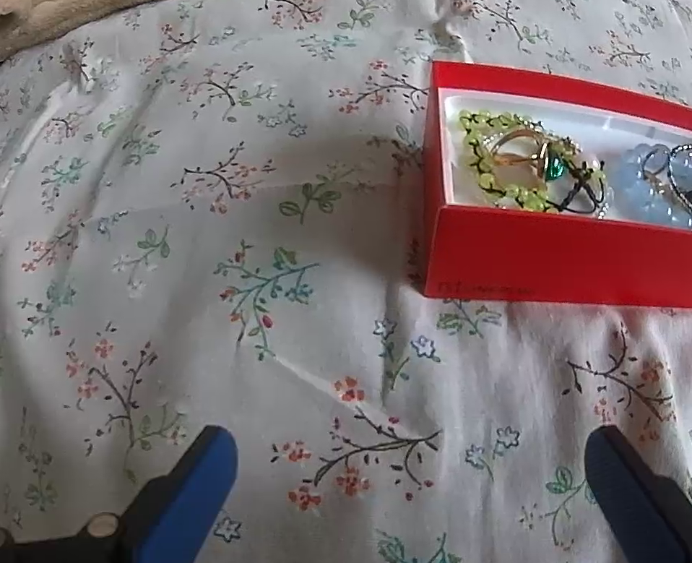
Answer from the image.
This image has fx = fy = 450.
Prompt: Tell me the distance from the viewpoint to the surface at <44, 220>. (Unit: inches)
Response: 9.9 in

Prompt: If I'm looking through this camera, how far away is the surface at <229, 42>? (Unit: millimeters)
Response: 314 mm

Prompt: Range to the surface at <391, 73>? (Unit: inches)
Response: 9.9 in

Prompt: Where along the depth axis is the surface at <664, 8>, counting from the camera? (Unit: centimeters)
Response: 28.1 cm

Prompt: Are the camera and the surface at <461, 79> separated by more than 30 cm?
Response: no

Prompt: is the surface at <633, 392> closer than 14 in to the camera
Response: yes

